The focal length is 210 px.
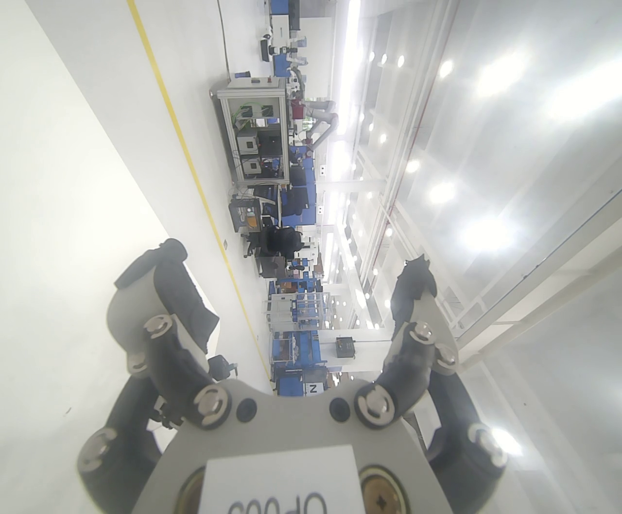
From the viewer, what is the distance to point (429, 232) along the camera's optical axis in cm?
572.7

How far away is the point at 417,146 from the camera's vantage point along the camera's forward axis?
590.0 centimetres

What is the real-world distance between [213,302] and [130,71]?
209.8 cm

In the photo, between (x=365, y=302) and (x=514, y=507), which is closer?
(x=514, y=507)

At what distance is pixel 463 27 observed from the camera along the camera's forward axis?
176.16 inches

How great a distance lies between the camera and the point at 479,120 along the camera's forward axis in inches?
167.04

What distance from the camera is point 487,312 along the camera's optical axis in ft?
15.73

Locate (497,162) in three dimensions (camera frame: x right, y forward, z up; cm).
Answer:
(363.5, 396.8, 169.1)

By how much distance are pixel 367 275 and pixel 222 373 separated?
8.00m

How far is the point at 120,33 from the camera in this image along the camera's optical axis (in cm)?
130.2

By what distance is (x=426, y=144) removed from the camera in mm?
5607

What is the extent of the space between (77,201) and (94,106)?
4.189ft

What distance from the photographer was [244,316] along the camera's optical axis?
3.93m

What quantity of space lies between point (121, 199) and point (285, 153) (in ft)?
10.99

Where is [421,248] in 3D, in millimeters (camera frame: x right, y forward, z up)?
(3372, 5971, 177)

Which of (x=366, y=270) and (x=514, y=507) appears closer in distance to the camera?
(x=514, y=507)

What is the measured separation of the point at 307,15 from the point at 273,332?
8.57m

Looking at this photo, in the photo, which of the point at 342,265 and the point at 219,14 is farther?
the point at 342,265

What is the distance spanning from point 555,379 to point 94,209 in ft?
21.01

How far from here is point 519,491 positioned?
3897 millimetres

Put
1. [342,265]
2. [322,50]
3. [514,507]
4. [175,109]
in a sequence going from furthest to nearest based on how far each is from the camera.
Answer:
1. [342,265]
2. [322,50]
3. [514,507]
4. [175,109]

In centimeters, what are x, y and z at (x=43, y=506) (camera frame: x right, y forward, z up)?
(-33.4, 28.3, -32.8)

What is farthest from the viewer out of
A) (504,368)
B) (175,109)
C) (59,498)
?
(504,368)
